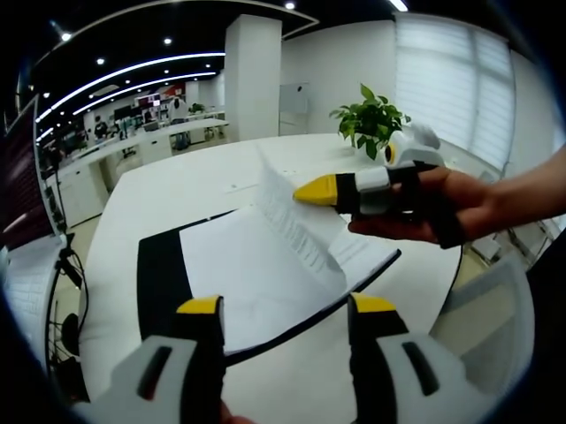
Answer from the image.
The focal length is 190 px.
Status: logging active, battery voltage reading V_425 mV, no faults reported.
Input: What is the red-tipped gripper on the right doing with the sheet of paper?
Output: Its tip is yellow, not red; it is lifting the sheet
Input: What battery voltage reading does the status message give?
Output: V_425 mV
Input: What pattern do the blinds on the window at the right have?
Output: Horizontal stripes
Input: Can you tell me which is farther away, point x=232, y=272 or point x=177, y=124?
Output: Point x=177, y=124
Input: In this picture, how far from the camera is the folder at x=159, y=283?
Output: About 10 in
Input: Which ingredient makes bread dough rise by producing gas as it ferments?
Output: Yeast
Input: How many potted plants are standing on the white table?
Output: One
